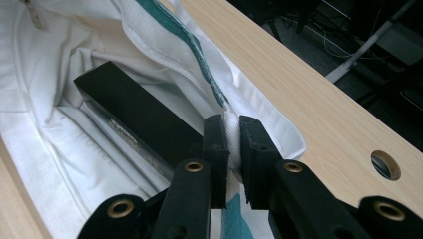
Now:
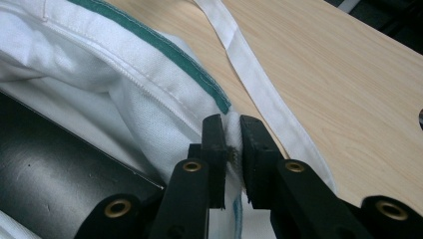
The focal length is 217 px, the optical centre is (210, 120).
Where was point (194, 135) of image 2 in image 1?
hidden
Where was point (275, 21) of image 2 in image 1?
[286, 80]
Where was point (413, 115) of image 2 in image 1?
[367, 153]
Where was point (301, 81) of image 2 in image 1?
[300, 120]
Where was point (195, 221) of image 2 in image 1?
on the gripper
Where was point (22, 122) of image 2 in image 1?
[158, 110]
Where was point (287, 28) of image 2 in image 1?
[294, 86]
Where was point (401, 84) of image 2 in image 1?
[362, 133]
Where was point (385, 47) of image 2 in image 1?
[354, 109]
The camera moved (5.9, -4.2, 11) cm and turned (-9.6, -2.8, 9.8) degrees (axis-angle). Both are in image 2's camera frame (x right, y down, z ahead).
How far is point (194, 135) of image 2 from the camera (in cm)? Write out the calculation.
Match in image 1: hidden, so can't triangulate
Depth by eye ≈ 11.7 cm
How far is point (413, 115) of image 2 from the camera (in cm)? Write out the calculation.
Match in image 1: (367, 153)
Lens distortion: small
With the camera's turn undone = (367, 153) rotated by (9.6, 2.8, -9.8) degrees = (384, 88)
Disparity in x = 384 - 413 = -29 px
Pixels from centre = 384 - 210 = 174 px
Depth = (focal length × move right - pixels from centre × move ahead) / disparity = (217 × 5.9 - 174 × 11) / (-29) = (1280.3 - 1914) / (-29) = -633.7 / (-29) = 21.9 cm
